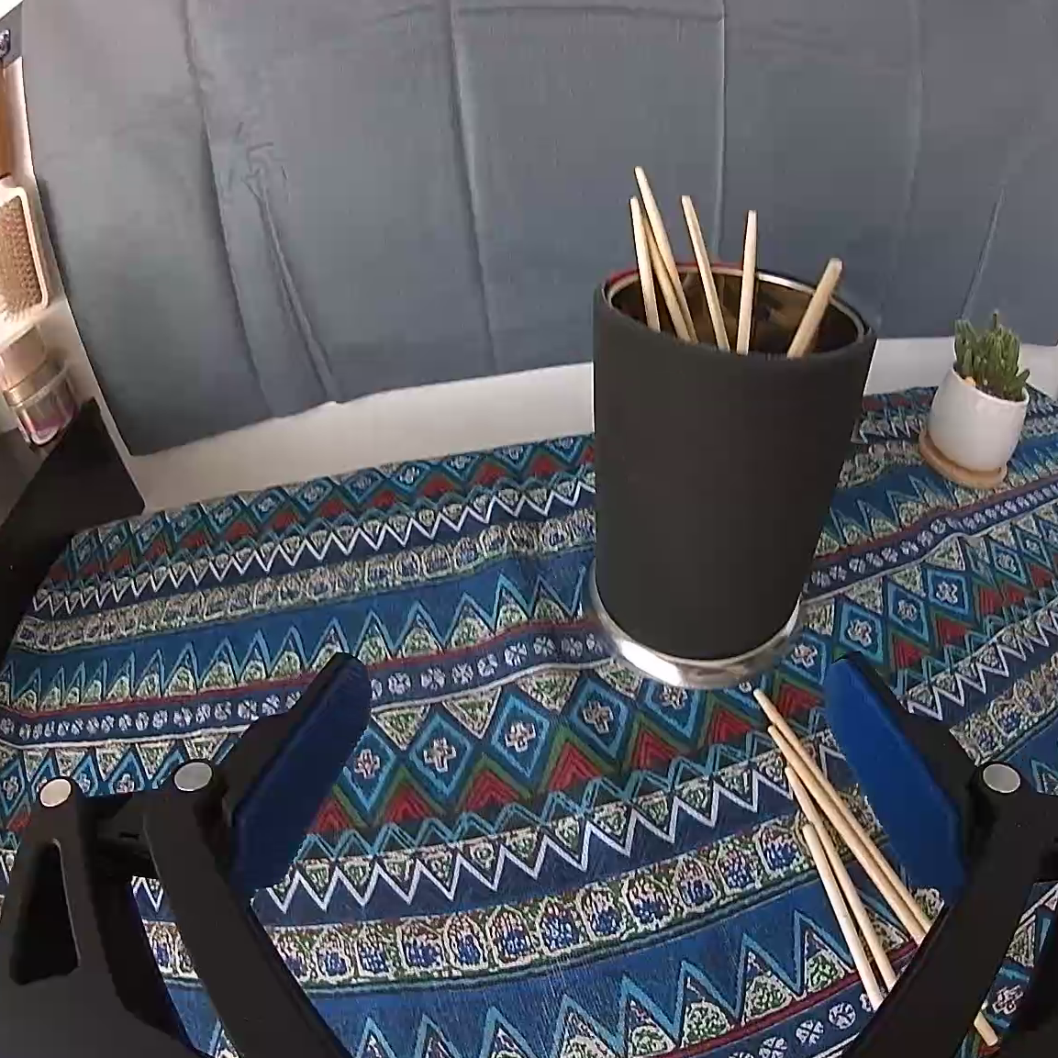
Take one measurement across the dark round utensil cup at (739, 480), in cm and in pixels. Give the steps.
True size ≈ 9.6 cm
Endpoints: (597, 477), (836, 483)
Size in pixels = √((836 − 597)² + (483 − 477)²) = 239 px
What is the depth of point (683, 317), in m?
0.229
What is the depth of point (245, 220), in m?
0.338
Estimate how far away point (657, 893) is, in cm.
17.9
